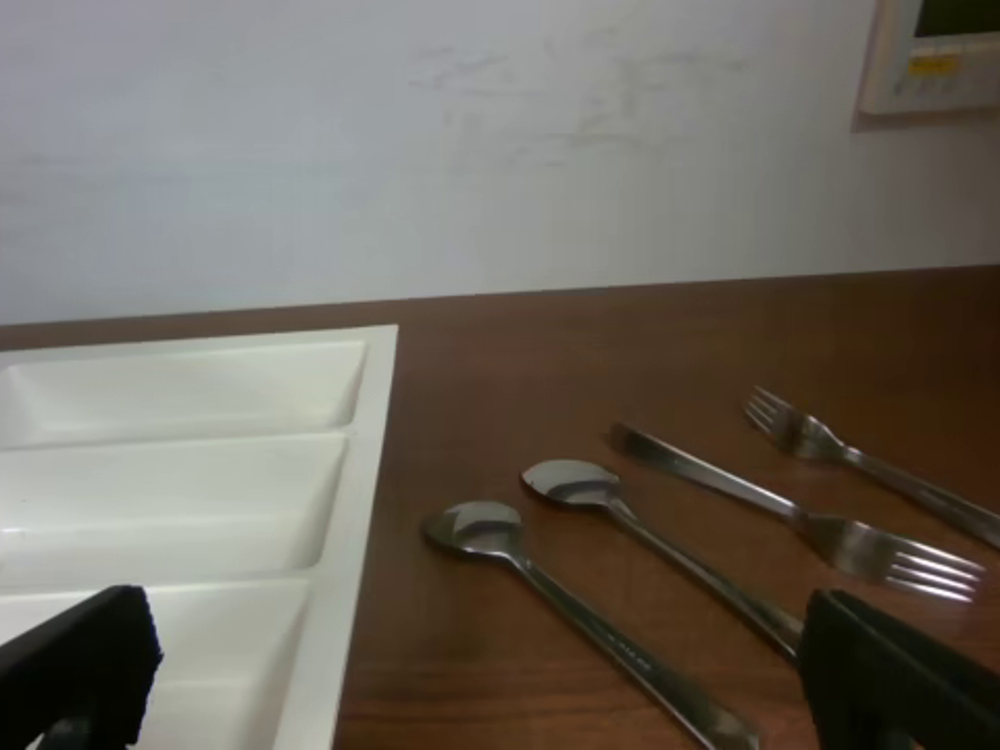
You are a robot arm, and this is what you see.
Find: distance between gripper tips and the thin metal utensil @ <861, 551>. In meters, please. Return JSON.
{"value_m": 0.298}
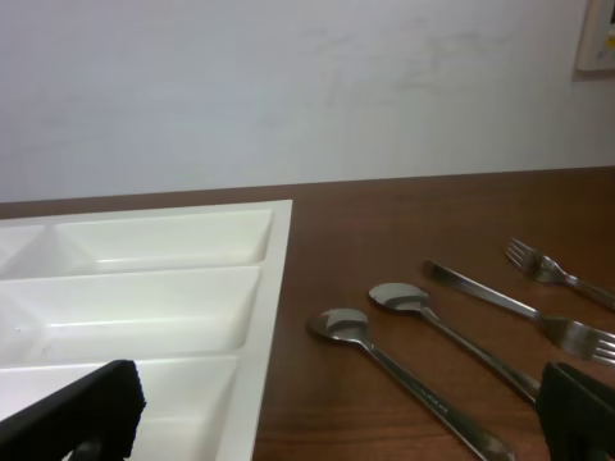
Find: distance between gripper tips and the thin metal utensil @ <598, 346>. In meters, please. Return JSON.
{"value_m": 0.302}
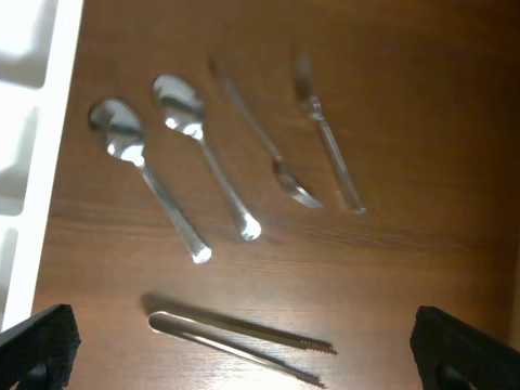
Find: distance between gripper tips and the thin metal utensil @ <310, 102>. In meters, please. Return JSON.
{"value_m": 0.349}
